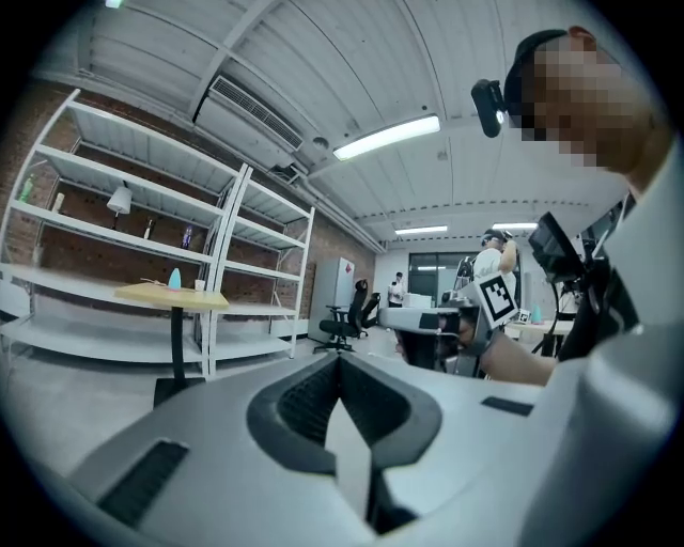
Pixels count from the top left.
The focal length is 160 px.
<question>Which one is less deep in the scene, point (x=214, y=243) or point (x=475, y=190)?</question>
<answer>Point (x=214, y=243).</answer>
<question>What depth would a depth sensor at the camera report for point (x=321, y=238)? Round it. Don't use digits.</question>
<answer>Three hundred eleven centimetres.</answer>
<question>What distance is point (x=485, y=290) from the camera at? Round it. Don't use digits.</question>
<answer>Sixteen centimetres.</answer>
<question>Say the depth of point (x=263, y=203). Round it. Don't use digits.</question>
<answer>One hundred seventy-two centimetres.</answer>
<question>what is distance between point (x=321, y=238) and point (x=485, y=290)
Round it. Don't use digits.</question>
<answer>Three hundred nine centimetres.</answer>
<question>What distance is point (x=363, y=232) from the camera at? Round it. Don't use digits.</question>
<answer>Three hundred seventy-six centimetres.</answer>
